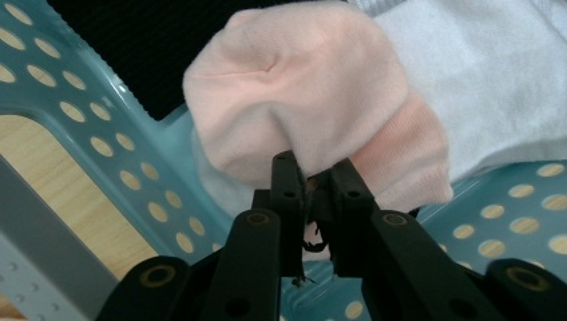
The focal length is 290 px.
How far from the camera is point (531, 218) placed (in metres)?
0.113

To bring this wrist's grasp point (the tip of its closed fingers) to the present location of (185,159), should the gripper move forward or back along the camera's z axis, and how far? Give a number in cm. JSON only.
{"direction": "forward", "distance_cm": 2.5}

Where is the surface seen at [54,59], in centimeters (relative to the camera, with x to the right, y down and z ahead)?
(-8.7, -3.9, 11.0)

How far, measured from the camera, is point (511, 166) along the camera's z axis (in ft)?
0.453

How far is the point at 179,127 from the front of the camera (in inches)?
5.35

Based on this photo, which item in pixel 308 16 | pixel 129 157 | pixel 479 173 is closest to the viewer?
pixel 308 16

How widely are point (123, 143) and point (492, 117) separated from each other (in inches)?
5.89

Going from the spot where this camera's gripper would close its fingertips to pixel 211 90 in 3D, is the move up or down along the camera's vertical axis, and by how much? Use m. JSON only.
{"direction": "up", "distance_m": 0.031}

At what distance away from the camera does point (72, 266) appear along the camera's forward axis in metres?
0.067

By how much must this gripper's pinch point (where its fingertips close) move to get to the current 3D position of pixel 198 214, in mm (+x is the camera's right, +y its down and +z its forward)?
(-47, 17, 16)

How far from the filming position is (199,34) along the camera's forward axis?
12.5 cm

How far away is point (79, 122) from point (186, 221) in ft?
0.172

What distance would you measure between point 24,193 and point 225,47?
66mm

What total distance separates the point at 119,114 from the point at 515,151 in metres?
0.171

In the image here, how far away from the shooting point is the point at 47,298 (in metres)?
0.062

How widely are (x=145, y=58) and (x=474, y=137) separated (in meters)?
0.144

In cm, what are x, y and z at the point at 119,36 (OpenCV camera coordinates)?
(-6.9, -5.2, 12.2)

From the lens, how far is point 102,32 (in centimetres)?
12.1

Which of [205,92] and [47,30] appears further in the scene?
[47,30]

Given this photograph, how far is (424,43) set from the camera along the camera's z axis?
0.109 m

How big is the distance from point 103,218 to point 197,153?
64 mm

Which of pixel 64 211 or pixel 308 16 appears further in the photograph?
pixel 64 211

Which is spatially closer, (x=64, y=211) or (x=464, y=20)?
(x=464, y=20)

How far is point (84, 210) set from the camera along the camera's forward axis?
14.4 centimetres

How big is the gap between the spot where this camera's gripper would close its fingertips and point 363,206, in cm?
4.0

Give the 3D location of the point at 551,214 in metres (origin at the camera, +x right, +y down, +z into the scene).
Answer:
(0.101, 0.020, 0.109)

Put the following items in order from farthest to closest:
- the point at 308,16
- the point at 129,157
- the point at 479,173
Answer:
1. the point at 479,173
2. the point at 129,157
3. the point at 308,16
